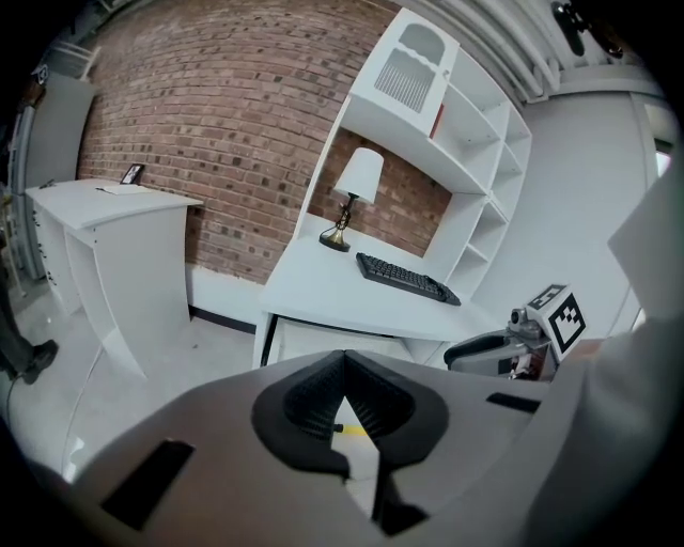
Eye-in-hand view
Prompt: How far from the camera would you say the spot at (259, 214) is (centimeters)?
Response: 73.1

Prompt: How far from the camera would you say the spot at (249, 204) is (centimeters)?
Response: 70.2

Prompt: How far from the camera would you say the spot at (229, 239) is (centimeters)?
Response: 75.2

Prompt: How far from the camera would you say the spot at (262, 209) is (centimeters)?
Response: 72.6

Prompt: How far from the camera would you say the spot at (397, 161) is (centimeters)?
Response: 72.0

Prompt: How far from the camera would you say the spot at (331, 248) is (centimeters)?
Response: 59.5

